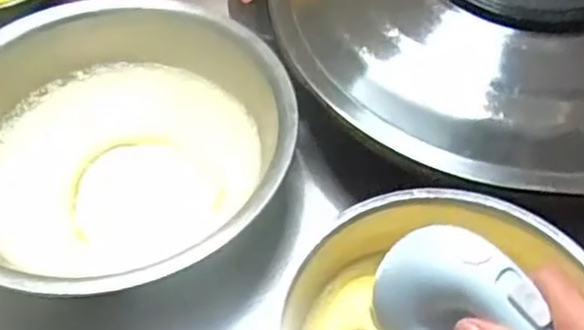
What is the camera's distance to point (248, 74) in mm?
688

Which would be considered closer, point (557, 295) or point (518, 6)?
point (557, 295)

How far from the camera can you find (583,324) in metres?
0.354

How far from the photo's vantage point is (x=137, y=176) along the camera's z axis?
26.93 inches

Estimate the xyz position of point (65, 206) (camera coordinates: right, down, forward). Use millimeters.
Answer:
(-220, 40, 662)

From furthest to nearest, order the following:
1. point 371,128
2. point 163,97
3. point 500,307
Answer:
1. point 163,97
2. point 371,128
3. point 500,307

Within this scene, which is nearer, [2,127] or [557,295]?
[557,295]

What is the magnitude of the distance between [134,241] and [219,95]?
188mm

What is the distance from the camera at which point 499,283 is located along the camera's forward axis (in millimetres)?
377

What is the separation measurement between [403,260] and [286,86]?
27.6cm

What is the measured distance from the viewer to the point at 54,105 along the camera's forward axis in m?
0.732

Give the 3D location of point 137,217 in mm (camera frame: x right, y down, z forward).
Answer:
(-149, 50, 655)

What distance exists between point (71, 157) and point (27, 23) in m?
0.145

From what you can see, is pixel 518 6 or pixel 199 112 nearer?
pixel 518 6

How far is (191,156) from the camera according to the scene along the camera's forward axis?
0.691 meters

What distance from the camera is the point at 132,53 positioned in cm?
70.9

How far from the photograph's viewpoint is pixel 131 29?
0.694 m

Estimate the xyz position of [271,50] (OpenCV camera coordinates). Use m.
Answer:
(-0.021, -0.116, 0.669)

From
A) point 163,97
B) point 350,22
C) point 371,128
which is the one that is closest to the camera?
point 371,128

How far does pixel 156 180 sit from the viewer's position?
680 millimetres

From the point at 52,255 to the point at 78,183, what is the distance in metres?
0.086

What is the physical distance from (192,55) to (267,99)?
0.098 meters

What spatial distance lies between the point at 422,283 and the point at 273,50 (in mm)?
342
